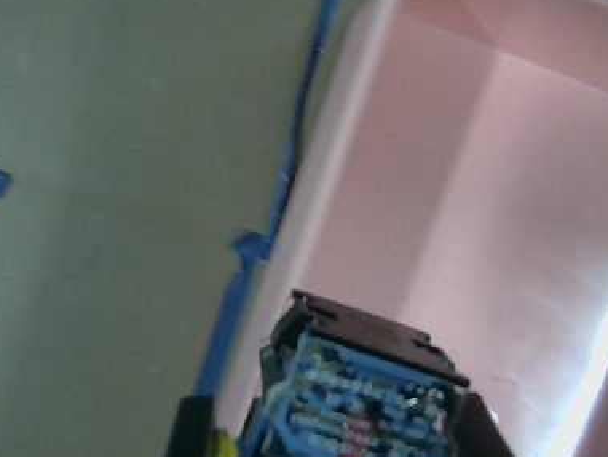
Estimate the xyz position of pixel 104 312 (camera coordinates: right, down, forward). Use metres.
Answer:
(-0.084, 0.035, 0.313)

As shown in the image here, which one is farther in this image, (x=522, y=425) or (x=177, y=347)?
(x=522, y=425)

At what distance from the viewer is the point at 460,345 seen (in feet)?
1.081

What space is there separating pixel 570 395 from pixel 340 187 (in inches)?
5.55

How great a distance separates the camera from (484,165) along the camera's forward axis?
1.029 feet

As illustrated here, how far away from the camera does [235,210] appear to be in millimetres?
309

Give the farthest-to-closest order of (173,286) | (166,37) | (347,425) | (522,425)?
(522,425)
(173,286)
(166,37)
(347,425)

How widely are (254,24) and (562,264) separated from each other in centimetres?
16.7

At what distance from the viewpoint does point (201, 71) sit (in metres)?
0.296

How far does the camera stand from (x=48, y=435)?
12.64 inches

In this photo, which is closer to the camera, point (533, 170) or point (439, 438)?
point (439, 438)

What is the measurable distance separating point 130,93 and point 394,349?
192mm

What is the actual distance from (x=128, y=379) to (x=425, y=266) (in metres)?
0.135

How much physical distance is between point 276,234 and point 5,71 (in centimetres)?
12.8

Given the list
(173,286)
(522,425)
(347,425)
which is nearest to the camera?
(347,425)

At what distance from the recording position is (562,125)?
1.032 ft

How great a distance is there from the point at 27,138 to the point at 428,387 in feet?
0.708

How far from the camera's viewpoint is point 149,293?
0.313m

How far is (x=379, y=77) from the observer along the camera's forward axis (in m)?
0.301

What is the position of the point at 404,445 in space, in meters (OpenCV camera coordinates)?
(0.018, 0.039, 0.137)

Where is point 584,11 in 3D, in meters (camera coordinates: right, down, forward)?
(0.083, -0.064, 0.219)

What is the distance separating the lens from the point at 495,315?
329mm
